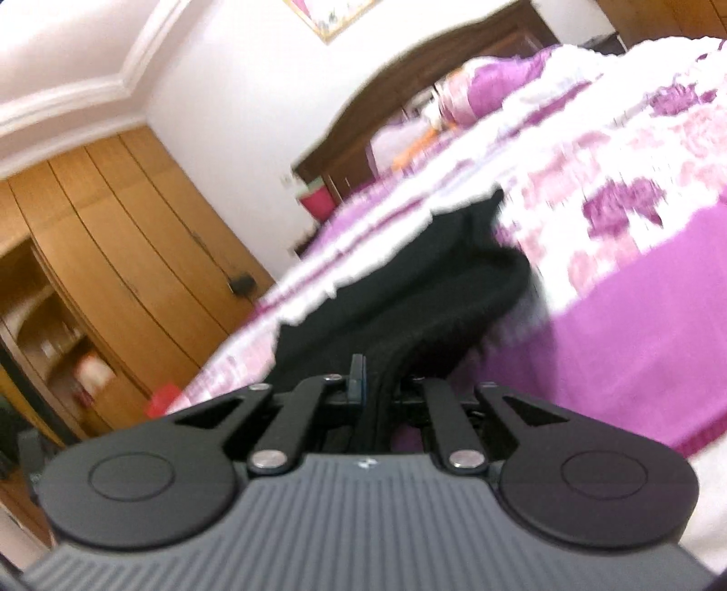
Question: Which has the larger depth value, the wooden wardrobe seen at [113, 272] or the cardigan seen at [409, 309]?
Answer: the wooden wardrobe

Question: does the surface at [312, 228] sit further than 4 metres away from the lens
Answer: no

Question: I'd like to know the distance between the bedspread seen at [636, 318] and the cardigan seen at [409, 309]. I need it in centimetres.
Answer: 23.9 centimetres

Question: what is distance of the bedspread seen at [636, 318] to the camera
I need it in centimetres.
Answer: 15.2 centimetres

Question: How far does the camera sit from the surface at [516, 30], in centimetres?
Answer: 157.3 centimetres

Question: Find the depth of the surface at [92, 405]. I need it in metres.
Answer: 1.535 metres

